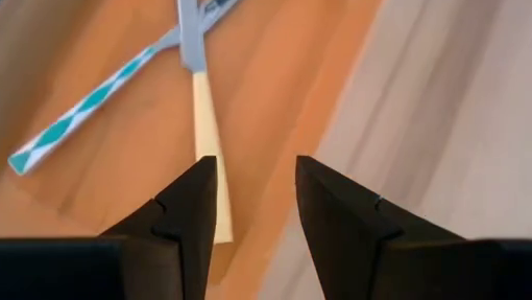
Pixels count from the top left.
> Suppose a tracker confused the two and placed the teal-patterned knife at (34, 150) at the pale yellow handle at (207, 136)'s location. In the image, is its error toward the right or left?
right
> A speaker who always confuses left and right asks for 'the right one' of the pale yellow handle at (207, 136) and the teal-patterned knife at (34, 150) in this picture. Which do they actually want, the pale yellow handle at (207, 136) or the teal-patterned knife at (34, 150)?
the teal-patterned knife
